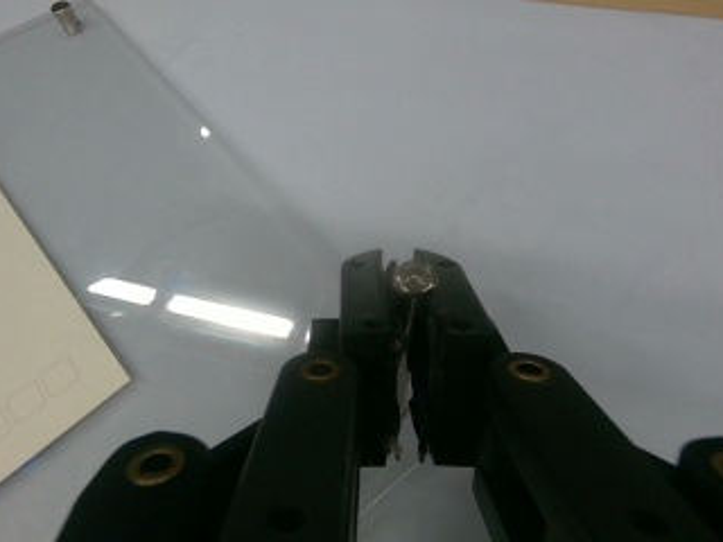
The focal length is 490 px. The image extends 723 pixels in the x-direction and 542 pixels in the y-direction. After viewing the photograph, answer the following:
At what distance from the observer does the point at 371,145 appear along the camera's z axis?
7.11 inches

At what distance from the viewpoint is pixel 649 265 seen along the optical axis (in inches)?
6.06

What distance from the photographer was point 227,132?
0.187m

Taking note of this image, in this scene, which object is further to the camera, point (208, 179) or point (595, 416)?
point (208, 179)

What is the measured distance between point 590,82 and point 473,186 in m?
0.071

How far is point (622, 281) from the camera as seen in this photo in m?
0.151

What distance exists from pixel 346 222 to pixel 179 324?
6.2cm

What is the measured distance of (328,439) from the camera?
6.0 cm

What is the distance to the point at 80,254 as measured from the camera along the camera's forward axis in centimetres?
16.1

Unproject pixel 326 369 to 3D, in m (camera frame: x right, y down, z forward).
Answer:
(-0.005, 0.015, 0.076)

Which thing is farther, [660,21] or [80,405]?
[660,21]

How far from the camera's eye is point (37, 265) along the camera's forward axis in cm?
16.0

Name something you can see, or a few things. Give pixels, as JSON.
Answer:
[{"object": "clear acrylic sheet", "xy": [96, 168]}]

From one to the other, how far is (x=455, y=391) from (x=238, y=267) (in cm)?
9.8

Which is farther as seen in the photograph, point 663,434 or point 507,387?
point 663,434

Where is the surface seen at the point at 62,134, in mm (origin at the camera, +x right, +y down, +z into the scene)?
(-118, -54, 189)

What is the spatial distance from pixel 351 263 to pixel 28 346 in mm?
112

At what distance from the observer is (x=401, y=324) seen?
91 mm
